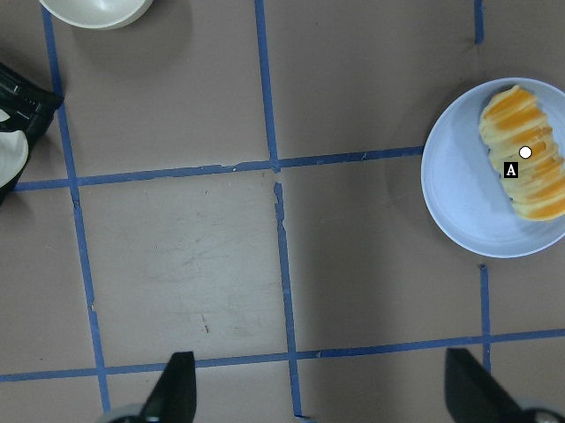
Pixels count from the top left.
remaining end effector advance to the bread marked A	11.2 inches.
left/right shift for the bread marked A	Right: 9.4 inches.
